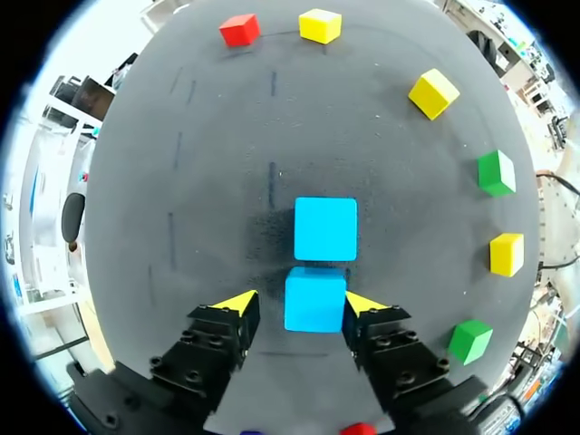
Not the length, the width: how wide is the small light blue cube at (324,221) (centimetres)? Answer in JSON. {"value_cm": 2.9}
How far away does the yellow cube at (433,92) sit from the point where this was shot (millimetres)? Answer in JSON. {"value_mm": 91}
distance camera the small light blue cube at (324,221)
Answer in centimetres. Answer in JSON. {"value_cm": 8.9}
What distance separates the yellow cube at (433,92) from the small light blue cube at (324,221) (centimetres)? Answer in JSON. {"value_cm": 13.2}
